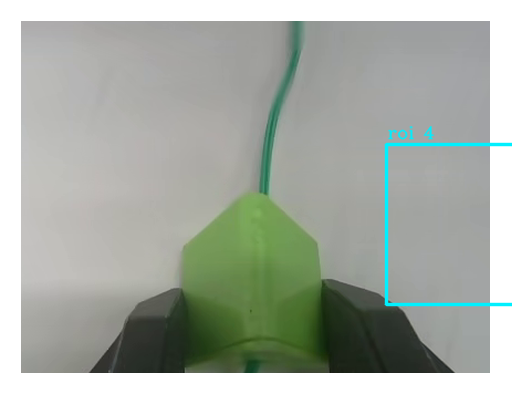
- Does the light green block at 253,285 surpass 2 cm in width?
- yes
